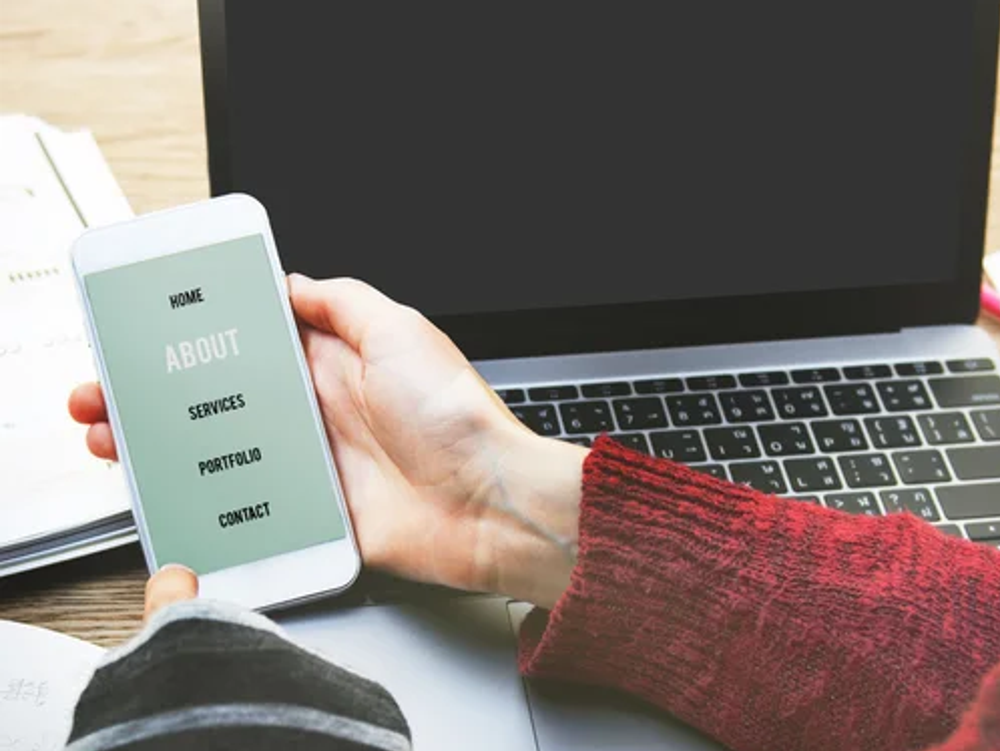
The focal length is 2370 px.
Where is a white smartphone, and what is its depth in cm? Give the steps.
Location: (213, 404)
Edge pixels: (153, 215), (282, 605)
Span in the image = sqrt((282 - 153)^2 + (605 - 215)^2) = 411 px
Physical span: about 13.1 cm
Depth = focal length * physical span / span in the image = 2370 * 13.1 / 411 = 75.5 cm
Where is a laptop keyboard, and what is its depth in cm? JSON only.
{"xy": [836, 442], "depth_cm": 80.4}
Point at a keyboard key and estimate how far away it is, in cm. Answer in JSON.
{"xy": [998, 498], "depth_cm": 79.2}
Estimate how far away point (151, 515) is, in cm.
74.2
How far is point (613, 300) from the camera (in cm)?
82.8
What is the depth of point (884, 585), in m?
0.720
